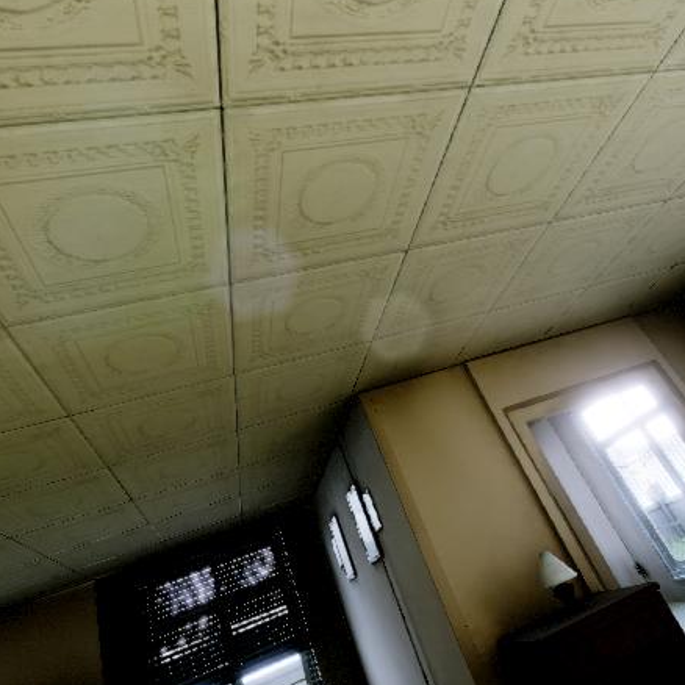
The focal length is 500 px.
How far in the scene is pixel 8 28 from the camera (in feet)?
4.05

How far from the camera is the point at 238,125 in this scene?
1.72 meters

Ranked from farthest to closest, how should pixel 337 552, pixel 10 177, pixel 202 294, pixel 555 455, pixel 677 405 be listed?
pixel 555 455, pixel 337 552, pixel 677 405, pixel 202 294, pixel 10 177

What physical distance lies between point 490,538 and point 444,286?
6.59ft

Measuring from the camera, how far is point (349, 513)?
562cm

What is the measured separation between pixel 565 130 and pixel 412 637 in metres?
4.17

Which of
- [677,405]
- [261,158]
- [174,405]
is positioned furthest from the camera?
[677,405]

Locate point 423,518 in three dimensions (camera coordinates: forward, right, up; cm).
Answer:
(395, 61, -132)

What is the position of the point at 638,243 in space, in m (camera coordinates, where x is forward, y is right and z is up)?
(3.83, 2.27, 0.77)

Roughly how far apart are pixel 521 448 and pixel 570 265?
1595mm

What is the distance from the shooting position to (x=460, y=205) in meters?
2.60

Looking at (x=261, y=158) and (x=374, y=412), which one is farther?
(x=374, y=412)

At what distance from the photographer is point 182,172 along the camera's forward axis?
5.94 feet

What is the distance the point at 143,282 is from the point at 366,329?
1.61m

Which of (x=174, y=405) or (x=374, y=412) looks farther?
(x=374, y=412)

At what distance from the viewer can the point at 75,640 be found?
6440 millimetres

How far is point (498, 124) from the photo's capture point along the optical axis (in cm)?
218

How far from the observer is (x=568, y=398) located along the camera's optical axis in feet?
15.4

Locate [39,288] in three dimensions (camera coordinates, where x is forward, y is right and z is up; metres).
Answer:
(2.06, -1.26, 0.23)

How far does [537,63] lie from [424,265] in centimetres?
126

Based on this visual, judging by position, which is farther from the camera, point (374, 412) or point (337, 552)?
point (337, 552)

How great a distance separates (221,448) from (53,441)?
1430 millimetres

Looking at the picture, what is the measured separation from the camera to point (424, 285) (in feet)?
10.5
